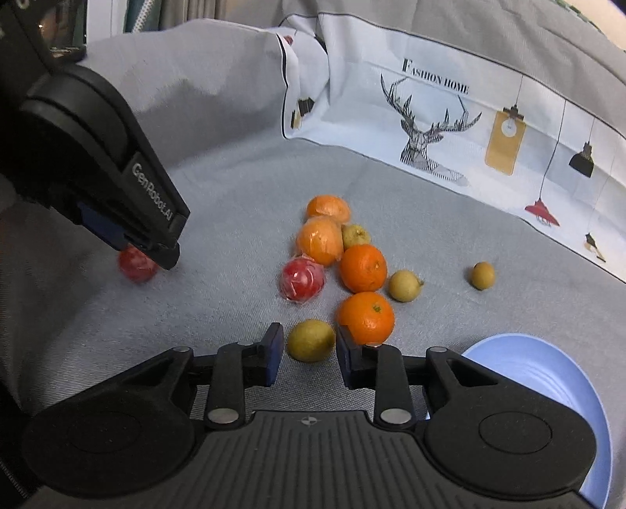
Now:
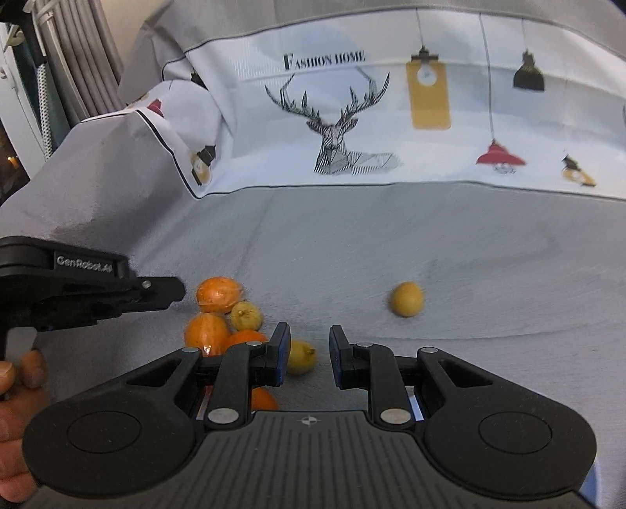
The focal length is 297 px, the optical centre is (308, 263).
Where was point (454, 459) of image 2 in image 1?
on the gripper
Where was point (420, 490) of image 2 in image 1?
on the gripper
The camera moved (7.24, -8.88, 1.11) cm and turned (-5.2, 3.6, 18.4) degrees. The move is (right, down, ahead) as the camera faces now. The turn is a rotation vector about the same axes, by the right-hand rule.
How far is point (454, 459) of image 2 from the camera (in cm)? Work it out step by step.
Match in image 1: it moves with the camera, so can't triangulate
Depth ≈ 4.2 cm
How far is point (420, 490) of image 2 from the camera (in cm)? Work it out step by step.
Match in image 1: it moves with the camera, so can't triangulate
Depth ≈ 3.6 cm
